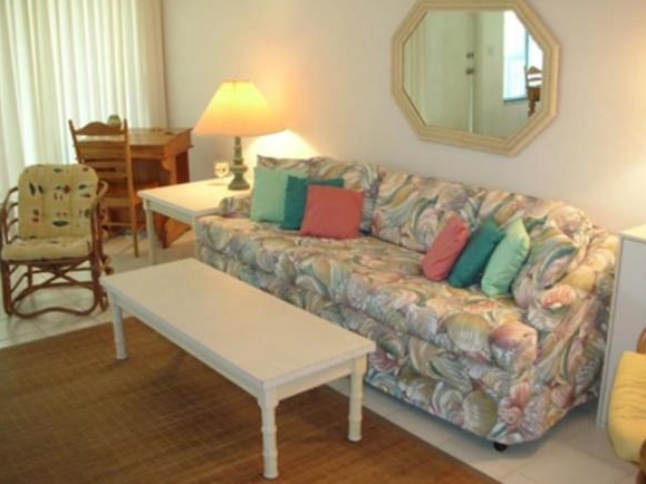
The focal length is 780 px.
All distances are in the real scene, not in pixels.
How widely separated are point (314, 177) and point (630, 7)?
6.48 feet

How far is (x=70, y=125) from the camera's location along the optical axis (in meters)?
5.52

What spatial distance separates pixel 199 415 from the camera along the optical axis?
3378 mm

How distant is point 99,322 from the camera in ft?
14.5

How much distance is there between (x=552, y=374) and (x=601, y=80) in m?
1.33

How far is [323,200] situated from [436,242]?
0.87m

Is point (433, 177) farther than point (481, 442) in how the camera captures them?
Yes

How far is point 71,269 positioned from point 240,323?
1829 millimetres

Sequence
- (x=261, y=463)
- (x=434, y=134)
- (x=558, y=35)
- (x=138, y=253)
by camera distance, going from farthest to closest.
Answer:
(x=138, y=253), (x=434, y=134), (x=558, y=35), (x=261, y=463)

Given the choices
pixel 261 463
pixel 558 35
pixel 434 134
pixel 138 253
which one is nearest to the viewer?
pixel 261 463

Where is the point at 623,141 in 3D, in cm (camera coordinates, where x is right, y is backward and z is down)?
(132, -342, -44)

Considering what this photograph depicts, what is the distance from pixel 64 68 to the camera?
615 centimetres

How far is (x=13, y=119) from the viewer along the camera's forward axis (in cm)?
591

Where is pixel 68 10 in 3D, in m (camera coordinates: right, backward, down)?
(-1.99, -6.08, -1.81)

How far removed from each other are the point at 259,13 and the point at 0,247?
2.35m

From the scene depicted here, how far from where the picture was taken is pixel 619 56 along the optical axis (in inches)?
132

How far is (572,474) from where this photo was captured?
2938 mm

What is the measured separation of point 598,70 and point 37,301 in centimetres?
342

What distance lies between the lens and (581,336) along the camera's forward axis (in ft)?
10.4

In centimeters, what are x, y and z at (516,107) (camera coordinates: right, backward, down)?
(94, -381, -66)

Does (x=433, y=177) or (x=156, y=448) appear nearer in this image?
(x=156, y=448)

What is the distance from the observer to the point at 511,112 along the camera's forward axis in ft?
12.6
